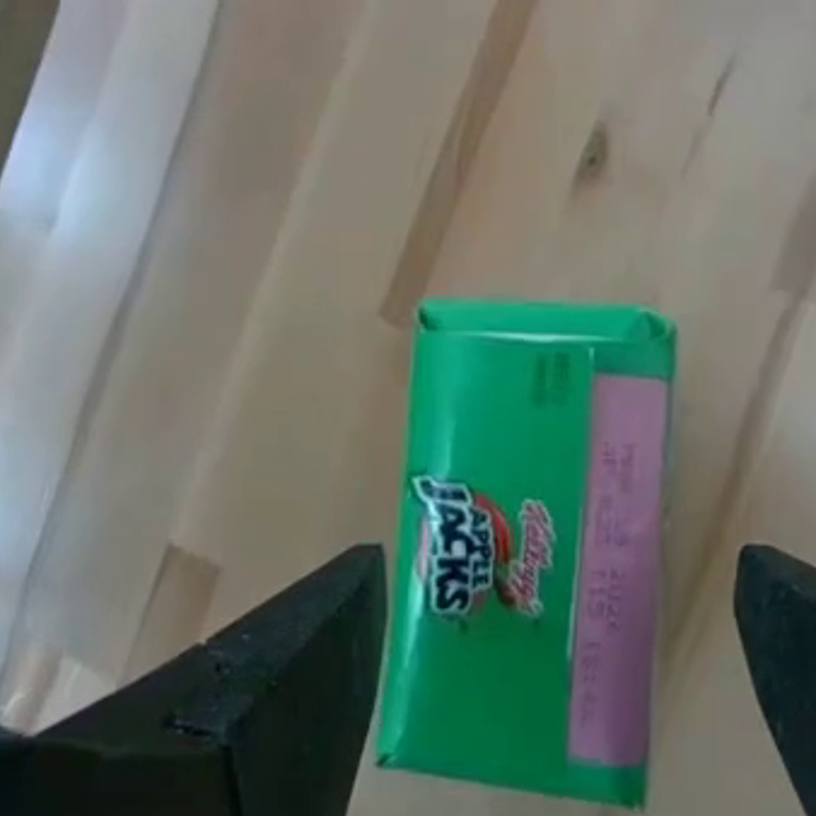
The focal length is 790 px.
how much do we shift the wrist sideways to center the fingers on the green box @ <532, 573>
4 millimetres to the left
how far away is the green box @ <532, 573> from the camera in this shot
111 millimetres
